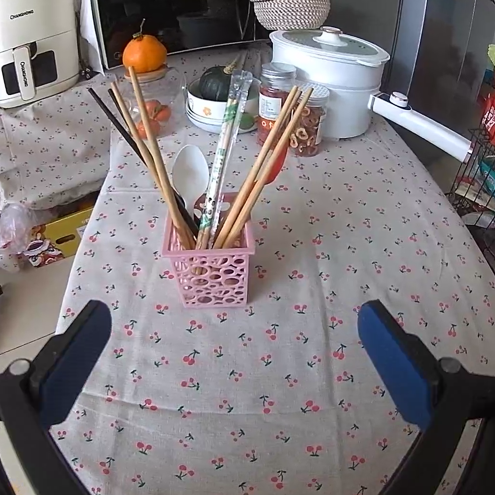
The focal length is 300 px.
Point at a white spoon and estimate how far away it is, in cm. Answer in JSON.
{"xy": [188, 168], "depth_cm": 27.1}
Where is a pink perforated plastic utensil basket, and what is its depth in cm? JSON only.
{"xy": [212, 278], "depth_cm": 27.0}
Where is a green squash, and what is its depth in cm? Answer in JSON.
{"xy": [215, 81], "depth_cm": 49.8}
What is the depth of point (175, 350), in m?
0.272
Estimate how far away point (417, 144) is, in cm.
88.1
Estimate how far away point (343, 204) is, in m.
0.419
